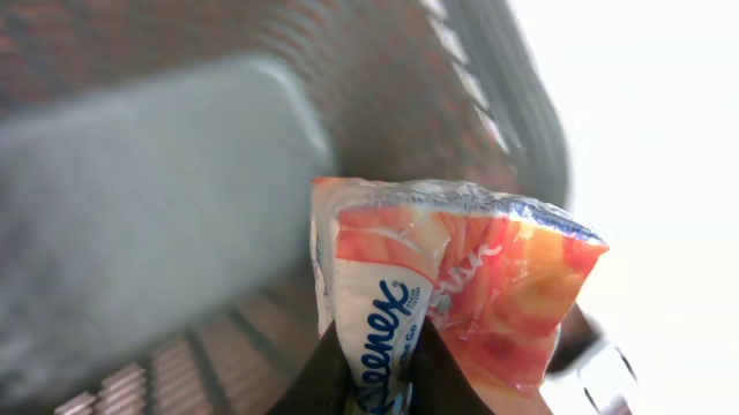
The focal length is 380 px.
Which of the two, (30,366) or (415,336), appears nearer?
(415,336)

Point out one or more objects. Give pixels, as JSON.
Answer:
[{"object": "orange Kleenex pack", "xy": [462, 278]}]

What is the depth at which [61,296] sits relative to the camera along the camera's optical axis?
307 mm

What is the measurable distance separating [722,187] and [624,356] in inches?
11.04

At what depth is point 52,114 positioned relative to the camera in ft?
1.057

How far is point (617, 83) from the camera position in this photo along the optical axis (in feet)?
1.442

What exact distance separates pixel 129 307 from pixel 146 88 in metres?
0.206

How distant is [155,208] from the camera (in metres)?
0.348

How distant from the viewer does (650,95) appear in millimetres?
421

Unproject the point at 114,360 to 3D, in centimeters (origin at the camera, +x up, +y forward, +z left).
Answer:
(-13.0, 31.7, 22.0)

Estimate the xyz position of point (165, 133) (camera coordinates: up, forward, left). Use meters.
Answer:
(0.073, 0.363, 0.201)

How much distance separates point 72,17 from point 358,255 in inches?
11.77

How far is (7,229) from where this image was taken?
0.978 feet

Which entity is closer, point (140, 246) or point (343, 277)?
point (343, 277)

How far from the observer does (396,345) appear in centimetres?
7.6

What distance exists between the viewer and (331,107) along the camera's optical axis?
393 mm

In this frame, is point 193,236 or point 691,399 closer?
point 193,236

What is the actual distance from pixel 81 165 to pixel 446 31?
327mm
